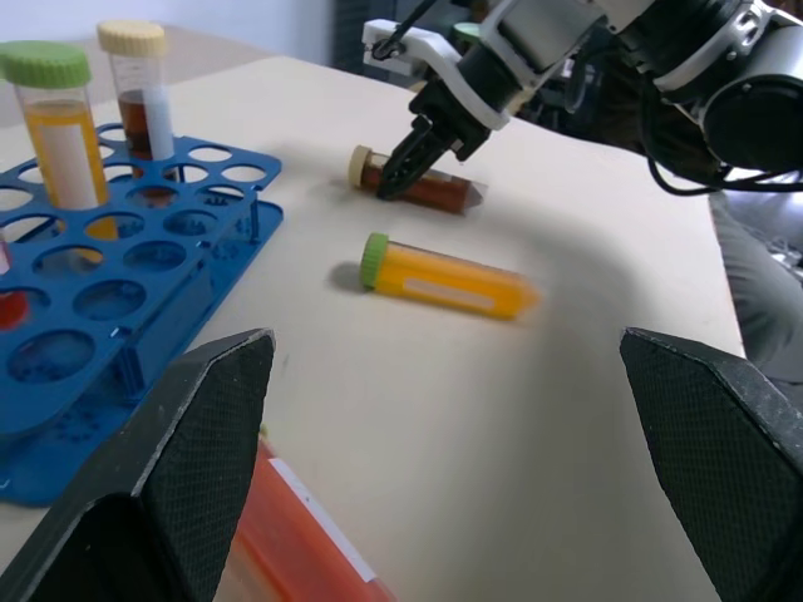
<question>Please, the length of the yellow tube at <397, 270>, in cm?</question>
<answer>10.6 cm.</answer>
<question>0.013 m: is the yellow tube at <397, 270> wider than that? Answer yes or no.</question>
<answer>Yes.</answer>
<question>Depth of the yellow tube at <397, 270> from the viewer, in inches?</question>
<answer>11.7 in.</answer>
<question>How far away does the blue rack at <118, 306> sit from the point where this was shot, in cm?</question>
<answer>21.4 cm.</answer>
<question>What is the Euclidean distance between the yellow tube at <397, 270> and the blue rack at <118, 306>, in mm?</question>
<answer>149 mm.</answer>
